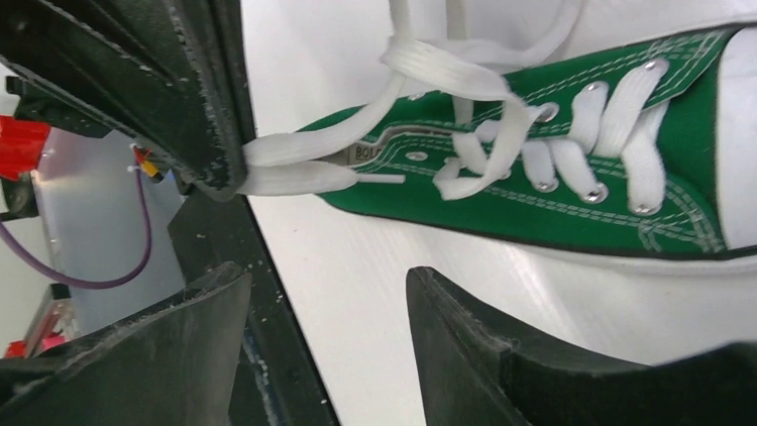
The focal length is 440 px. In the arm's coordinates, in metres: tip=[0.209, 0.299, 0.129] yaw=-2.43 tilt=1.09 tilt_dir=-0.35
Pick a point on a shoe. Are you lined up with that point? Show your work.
Shoe: at (583, 156)
Spot straight below the gripper: (479, 256)
Offset right in the image ≈ 0.063 m
Offset up in the image ≈ 0.042 m
Image right, in the arm's axes = (cos(yaw), sin(yaw)) = (cos(-2.43), sin(-2.43)) = (-0.757, -0.653)
Image up, in the arm's axes = (-sin(yaw), cos(yaw)) = (0.653, -0.757)
Move = offset right × image right + offset up × image up = 0.063 × (-0.757, -0.653) + 0.042 × (0.653, -0.757) = (-0.020, -0.073) m
Goal = tip + move = (0.209, 0.299) + (-0.020, -0.073) = (0.189, 0.226) m
Length of the move = √((-0.020)² + (-0.073)²) = 0.076 m
Lined up (within 0.02 m)? 0.076 ≥ 0.02, so no
